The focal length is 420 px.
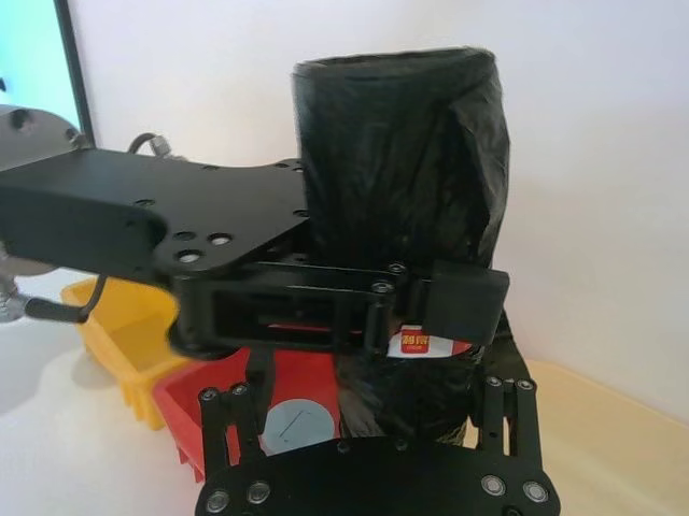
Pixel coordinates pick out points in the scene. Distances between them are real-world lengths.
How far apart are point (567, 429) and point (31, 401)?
0.489m

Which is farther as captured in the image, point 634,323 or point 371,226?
point 634,323

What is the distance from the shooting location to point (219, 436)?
0.375ft

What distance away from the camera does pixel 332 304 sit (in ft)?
0.339

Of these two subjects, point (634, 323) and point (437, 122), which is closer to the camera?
point (437, 122)

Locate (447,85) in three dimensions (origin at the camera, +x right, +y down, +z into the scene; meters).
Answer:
(0.019, -0.033, 0.081)

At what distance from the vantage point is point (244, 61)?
49.6cm

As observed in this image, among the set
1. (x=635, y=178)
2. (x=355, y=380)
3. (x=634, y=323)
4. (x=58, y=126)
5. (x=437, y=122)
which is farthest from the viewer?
(x=634, y=323)

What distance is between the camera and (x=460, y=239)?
0.099 m

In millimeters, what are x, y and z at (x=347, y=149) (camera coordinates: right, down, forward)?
(0, -22, 88)

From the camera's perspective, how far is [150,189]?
0.140 m

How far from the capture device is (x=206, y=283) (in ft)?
0.336

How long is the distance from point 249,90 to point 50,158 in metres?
0.395

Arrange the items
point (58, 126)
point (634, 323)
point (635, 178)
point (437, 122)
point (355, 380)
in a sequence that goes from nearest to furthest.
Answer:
point (437, 122)
point (355, 380)
point (58, 126)
point (635, 178)
point (634, 323)

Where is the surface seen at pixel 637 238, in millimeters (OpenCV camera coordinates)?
(208, -14, 299)

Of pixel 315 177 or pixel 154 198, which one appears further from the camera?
pixel 154 198

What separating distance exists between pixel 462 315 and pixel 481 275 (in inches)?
0.41

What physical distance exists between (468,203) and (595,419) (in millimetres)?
350

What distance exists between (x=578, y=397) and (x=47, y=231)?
39.0cm

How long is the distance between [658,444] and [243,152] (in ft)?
1.725

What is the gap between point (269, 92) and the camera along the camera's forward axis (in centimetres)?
48.8

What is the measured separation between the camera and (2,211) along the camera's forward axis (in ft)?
0.447

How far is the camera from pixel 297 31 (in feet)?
1.421
